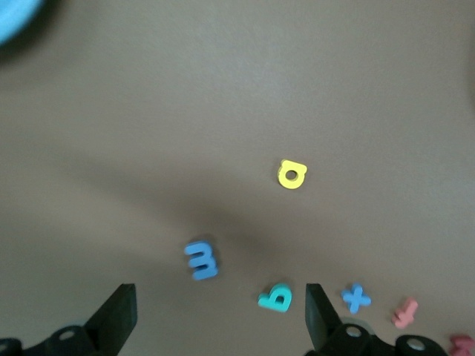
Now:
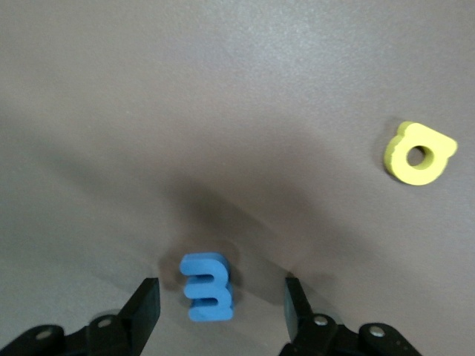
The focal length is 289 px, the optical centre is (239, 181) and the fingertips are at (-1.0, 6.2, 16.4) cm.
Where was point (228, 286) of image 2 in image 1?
[212, 256]
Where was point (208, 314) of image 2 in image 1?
[203, 274]
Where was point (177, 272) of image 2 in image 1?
[183, 254]
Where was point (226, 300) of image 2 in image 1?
[212, 264]
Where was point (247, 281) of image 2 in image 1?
[223, 252]
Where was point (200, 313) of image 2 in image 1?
[198, 275]
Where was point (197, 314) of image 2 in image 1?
[196, 276]
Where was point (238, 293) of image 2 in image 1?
[219, 259]
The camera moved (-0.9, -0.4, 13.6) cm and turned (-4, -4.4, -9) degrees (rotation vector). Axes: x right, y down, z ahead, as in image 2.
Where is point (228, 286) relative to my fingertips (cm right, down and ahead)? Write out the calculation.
Match in image 1: (212, 256)
Lens distortion: small
With the camera's turn undone = (212, 256) rotated by (4, 4.4, 9) degrees = (225, 231)
Parallax in y = 231 - 286 = -55 px
Pixels from centre = 231 - 181 = 50 px
Depth = (focal length * move down - pixels from centre * move ahead) / parallax = (289 * (-0.4) - 50 * 13.6) / (-55) = (-115.6 - 680) / (-55) = -795.6 / (-55) = 14.5 cm
Right of the camera = (x - centre x) * depth / focal length = (228 - 239) * 14.5 / 289 = -0.6 cm
Down from the camera = (y - centre y) * depth / focal length = (286 - 181) * 14.5 / 289 = 5.3 cm
Offset = (right, down, depth) - fingertips = (-0.6, 5.3, 14.5) - (-1.0, 6.2, 16.4) = (0.4, -0.9, -1.9) cm
If I closed now, would that point be between the fingertips? maybe
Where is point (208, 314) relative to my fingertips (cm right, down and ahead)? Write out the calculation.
Match in image 1: (203, 274)
Lens distortion: small
With the camera's turn undone = (203, 274) rotated by (4, 4.4, 9) degrees = (214, 247)
Parallax in y = 247 - 314 = -67 px
Pixels from centre = 247 - 181 = 66 px
Depth = (focal length * move down - pixels from centre * move ahead) / parallax = (289 * (-0.4) - 66 * 13.6) / (-67) = (-115.6 - 897.6) / (-67) = -1013.2 / (-67) = 15.1 cm
Right of the camera = (x - centre x) * depth / focal length = (208 - 239) * 15.1 / 289 = -1.6 cm
Down from the camera = (y - centre y) * depth / focal length = (314 - 181) * 15.1 / 289 = 6.9 cm
Offset = (right, down, depth) - fingertips = (-1.6, 6.9, 15.1) - (-1.0, 6.2, 16.4) = (-0.6, 0.7, -1.3) cm
If I closed now, would that point be between the fingertips? yes
